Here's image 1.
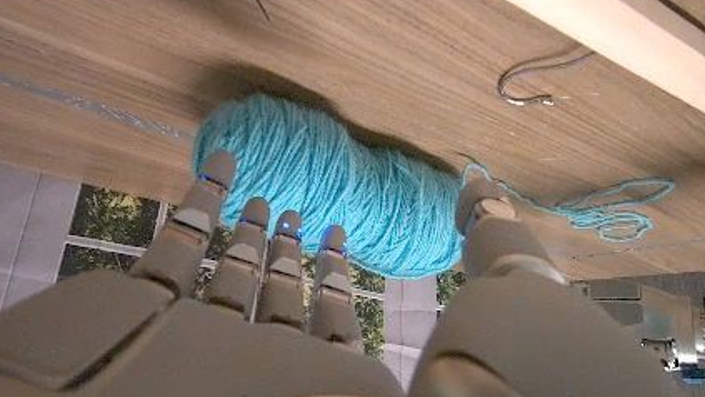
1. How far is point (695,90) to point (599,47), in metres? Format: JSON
{"result_m": 0.080}
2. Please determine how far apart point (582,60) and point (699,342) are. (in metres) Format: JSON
{"result_m": 0.301}
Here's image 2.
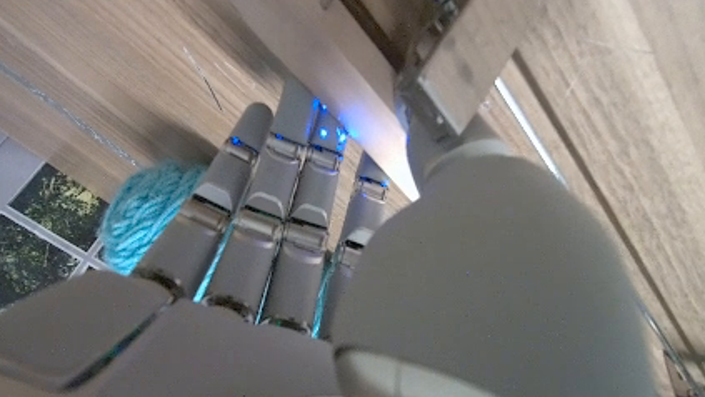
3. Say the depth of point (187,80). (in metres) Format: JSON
{"result_m": 0.156}
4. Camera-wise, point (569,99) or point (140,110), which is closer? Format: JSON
{"result": "point (569,99)"}
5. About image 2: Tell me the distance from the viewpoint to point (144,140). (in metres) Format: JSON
{"result_m": 0.212}
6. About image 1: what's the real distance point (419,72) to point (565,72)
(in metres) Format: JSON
{"result_m": 0.095}
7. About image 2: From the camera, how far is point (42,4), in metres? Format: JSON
{"result_m": 0.157}
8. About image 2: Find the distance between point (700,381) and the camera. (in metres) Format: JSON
{"result_m": 0.173}
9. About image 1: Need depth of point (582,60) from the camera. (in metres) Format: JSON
{"result_m": 0.252}
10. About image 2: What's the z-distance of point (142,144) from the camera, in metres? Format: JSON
{"result_m": 0.215}
